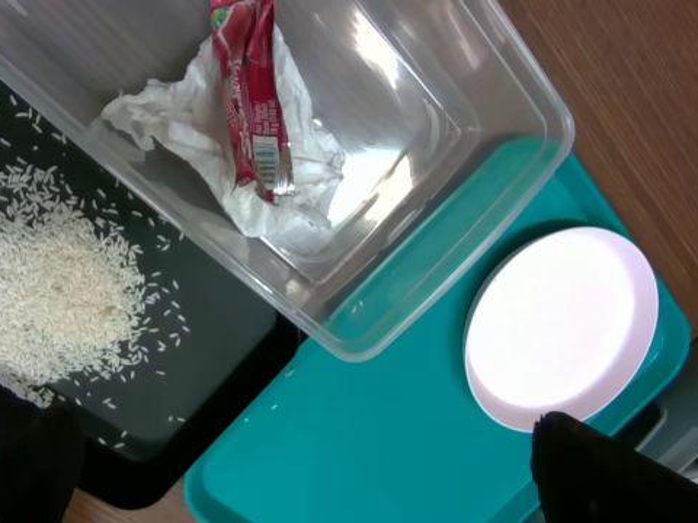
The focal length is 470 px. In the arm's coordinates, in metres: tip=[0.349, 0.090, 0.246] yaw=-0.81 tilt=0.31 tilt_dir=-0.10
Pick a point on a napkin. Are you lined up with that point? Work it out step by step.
Napkin: at (186, 119)
Where the gripper would land: (228, 227)
Offset right in the image: about -0.023 m
Offset up in the image: about 0.066 m
Image right, in the arm's axes = (cos(yaw), sin(yaw)) = (cos(-0.81), sin(-0.81)) = (0.689, -0.724)
Image up, in the arm's axes = (-sin(yaw), cos(yaw)) = (0.724, 0.689)
Move = offset right * image right + offset up * image up = -0.023 * (0.689, -0.724) + 0.066 * (0.724, 0.689) = (0.032, 0.062) m
Goal = tip + move = (0.349, 0.090) + (0.032, 0.062) = (0.381, 0.152) m
Length of the move = sqrt(0.032^2 + 0.062^2) = 0.070 m
Lined up (within 0.02 m)? 0.070 >= 0.02, so no
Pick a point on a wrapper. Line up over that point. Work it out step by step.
Wrapper: at (247, 102)
Where the gripper would land: (228, 227)
Offset right in the image: about 0.012 m
Offset up in the image: about 0.076 m
Image right, in the arm's axes = (cos(yaw), sin(yaw)) = (cos(-0.81), sin(-0.81)) = (0.689, -0.724)
Image up, in the arm's axes = (-sin(yaw), cos(yaw)) = (0.724, 0.689)
Move = offset right * image right + offset up * image up = 0.012 * (0.689, -0.724) + 0.076 * (0.724, 0.689) = (0.063, 0.044) m
Goal = tip + move = (0.349, 0.090) + (0.063, 0.044) = (0.412, 0.134) m
Length of the move = sqrt(0.063^2 + 0.044^2) = 0.077 m
Lined up before moving (within 0.02 m)? 0.077 >= 0.02, so no
